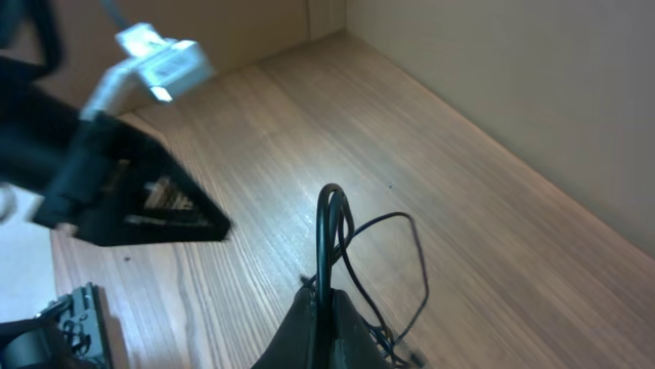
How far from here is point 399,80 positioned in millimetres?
776

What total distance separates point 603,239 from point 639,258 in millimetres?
48

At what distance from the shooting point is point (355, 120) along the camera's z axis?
702 millimetres

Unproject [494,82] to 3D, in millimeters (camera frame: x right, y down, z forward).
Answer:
(312, -184, 602)

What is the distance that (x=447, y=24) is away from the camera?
2.071 feet

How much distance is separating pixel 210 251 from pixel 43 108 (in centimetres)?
39.1

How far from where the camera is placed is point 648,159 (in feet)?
1.48

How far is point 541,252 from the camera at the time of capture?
1.668ft

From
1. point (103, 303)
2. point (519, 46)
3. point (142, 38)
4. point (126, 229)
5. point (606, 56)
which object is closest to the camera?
point (126, 229)

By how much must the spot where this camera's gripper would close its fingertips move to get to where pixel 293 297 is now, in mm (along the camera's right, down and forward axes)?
(-45, 133, 392)

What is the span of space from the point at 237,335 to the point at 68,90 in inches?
24.58

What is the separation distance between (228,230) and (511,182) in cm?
53.7

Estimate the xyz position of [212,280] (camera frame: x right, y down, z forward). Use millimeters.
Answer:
(-172, 149, 510)

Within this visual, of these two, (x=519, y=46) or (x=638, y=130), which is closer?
(x=638, y=130)

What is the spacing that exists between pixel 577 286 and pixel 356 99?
52.0 centimetres

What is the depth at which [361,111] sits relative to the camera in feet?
2.36

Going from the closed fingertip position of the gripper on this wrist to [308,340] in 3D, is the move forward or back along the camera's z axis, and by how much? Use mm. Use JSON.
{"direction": "back", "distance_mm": 30}

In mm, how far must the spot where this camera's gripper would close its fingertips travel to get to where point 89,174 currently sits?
148

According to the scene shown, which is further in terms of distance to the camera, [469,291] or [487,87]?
[487,87]

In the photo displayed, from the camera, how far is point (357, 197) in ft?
1.93

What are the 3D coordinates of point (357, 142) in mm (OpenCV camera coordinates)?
(67, -81, 663)

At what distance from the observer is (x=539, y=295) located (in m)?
0.47

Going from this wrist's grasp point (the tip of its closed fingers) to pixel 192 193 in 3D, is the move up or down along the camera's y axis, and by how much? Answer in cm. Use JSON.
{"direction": "up", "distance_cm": 2.9}

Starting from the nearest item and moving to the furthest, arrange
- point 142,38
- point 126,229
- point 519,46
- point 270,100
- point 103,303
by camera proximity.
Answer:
point 126,229
point 142,38
point 103,303
point 519,46
point 270,100

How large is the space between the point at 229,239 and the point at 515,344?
0.44 metres

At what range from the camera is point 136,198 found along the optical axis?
7.42 inches

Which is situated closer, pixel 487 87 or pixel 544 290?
pixel 544 290
